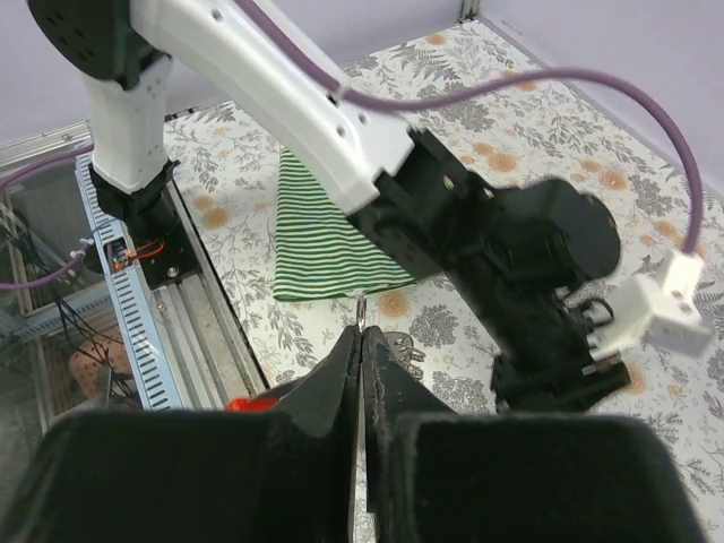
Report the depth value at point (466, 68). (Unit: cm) I'd say 84 cm.
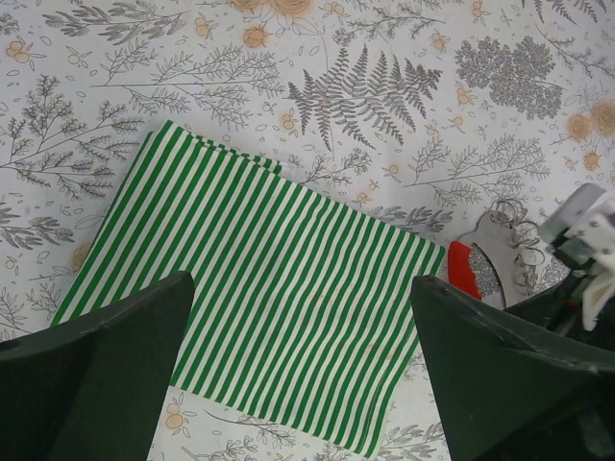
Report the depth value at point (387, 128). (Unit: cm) I'd say 35 cm.
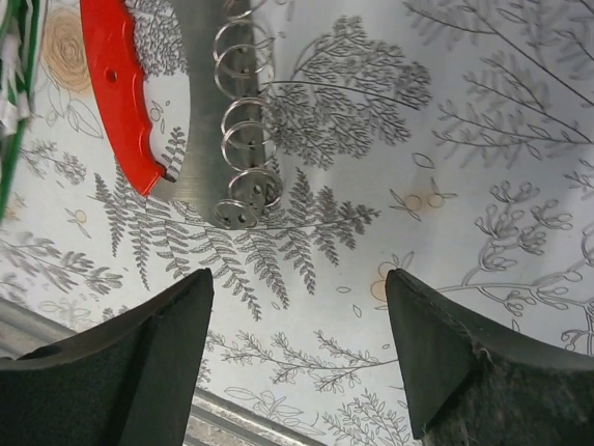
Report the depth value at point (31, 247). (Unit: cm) I'd say 27 cm.
